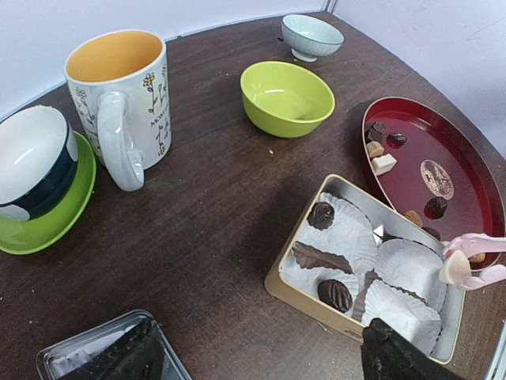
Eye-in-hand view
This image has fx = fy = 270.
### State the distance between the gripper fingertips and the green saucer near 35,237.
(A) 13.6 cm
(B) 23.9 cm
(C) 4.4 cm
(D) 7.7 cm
(B)

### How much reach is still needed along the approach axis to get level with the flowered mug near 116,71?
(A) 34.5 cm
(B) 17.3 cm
(B)

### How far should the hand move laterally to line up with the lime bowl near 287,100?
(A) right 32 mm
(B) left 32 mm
(A)

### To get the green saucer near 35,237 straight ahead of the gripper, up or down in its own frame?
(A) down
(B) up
(A)

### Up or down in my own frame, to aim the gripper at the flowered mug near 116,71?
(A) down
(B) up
(B)

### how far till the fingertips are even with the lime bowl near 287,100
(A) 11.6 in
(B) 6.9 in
(A)

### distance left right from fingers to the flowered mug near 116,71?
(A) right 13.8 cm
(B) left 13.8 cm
(B)

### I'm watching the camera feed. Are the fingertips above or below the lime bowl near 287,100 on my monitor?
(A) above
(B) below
(B)

